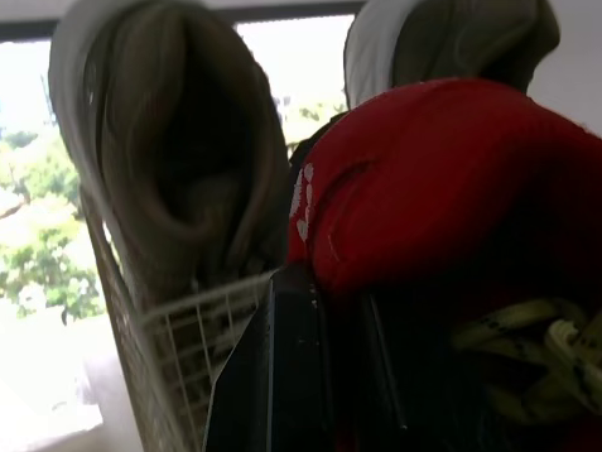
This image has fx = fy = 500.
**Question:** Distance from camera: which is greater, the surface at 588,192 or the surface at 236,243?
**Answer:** The surface at 236,243

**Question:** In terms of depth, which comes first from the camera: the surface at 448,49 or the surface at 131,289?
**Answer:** The surface at 131,289

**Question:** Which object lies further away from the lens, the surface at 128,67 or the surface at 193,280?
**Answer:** The surface at 193,280

